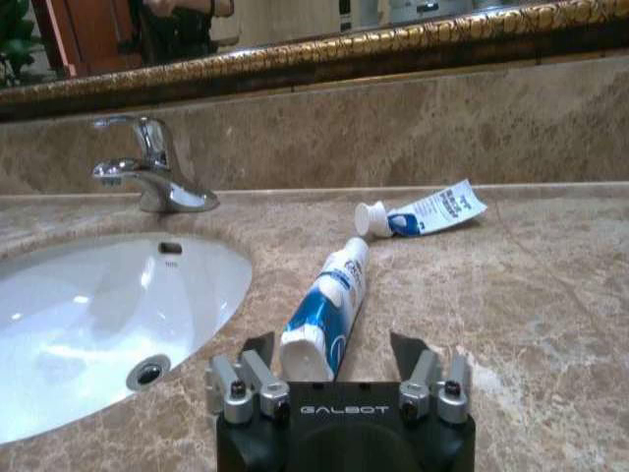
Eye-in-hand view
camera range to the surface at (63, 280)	54.7 centimetres
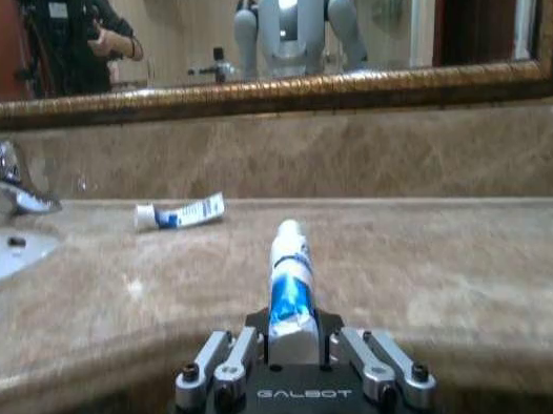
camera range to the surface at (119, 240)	55.2 centimetres
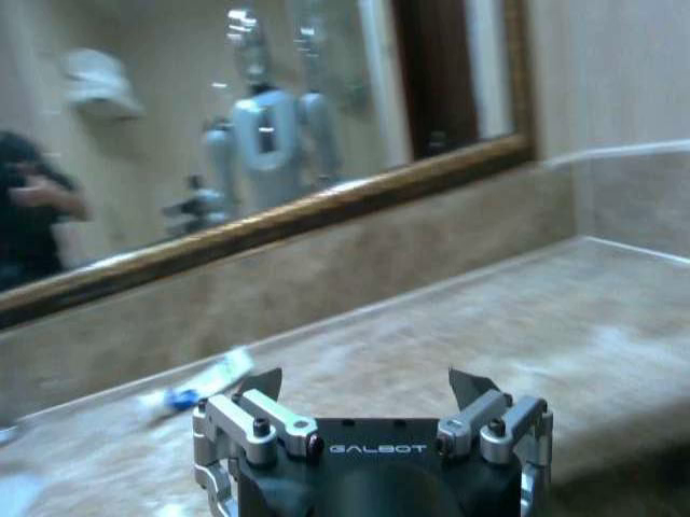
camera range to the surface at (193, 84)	295.4 centimetres
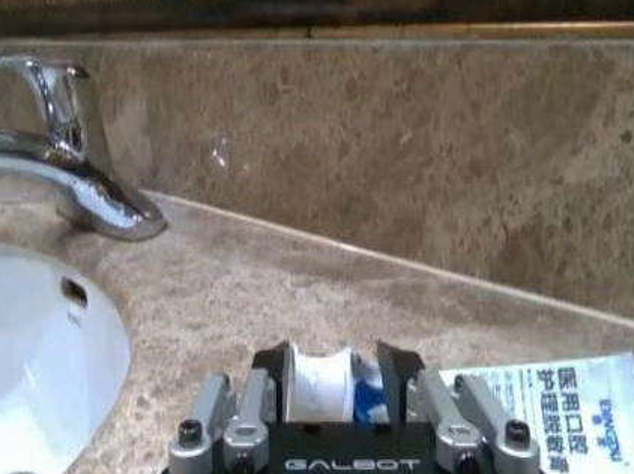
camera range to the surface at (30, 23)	60.4 centimetres
